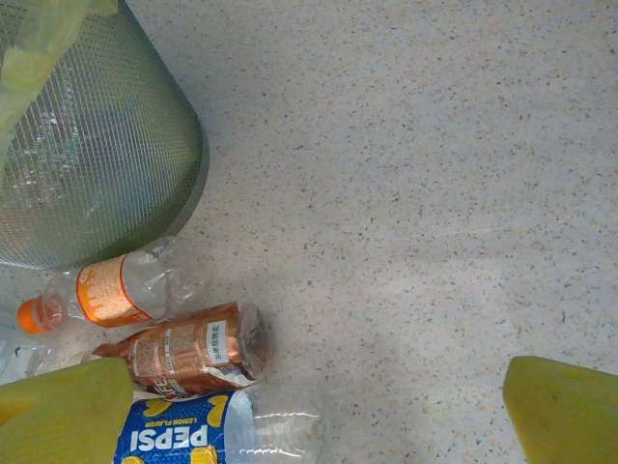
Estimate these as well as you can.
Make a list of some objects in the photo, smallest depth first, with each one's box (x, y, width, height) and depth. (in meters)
yellow plastic bag: [0, 0, 118, 172]; 0.145 m
metal mesh trash bin: [0, 0, 209, 269]; 0.237 m
brown plastic bottle: [93, 303, 177, 94]; 0.247 m
clear plastic bottle: [224, 384, 102, 80]; 0.260 m
clear plastic bottle: [17, 237, 190, 97]; 0.278 m

